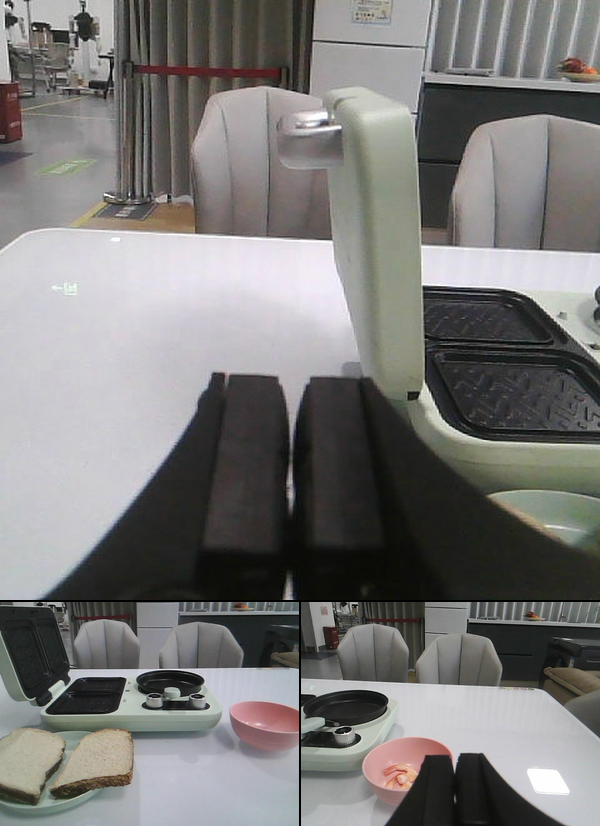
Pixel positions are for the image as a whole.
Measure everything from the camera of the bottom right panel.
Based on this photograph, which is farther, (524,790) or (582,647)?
(582,647)

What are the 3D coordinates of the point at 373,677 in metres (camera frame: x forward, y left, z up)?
(1.794, 0.591, 0.243)

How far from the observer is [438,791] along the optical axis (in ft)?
0.267

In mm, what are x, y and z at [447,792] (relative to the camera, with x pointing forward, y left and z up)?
(81, 0, -30)

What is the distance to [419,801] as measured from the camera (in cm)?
7.5

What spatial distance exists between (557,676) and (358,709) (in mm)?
1403

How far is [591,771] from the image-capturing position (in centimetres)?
43.5

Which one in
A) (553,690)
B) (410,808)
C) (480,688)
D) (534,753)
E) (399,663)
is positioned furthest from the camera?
(399,663)

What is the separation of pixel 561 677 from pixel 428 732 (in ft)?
4.154

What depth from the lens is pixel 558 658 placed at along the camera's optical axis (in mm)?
1947

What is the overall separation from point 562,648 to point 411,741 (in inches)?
75.79

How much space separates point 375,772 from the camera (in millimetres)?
356

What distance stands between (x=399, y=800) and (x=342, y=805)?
0.104m

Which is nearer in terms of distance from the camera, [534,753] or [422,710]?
[534,753]

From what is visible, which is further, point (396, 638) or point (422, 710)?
point (396, 638)

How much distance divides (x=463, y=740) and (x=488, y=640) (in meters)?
0.951

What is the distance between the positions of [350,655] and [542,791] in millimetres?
1620

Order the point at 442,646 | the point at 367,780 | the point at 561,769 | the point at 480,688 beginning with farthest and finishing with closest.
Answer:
the point at 442,646 > the point at 480,688 > the point at 561,769 > the point at 367,780

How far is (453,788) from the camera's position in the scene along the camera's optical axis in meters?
0.085

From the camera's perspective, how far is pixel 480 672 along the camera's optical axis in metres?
1.321

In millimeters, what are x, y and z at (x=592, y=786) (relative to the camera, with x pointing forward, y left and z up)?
(395, -244, -133)

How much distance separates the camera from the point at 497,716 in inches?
25.57

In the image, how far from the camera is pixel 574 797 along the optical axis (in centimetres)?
37.1
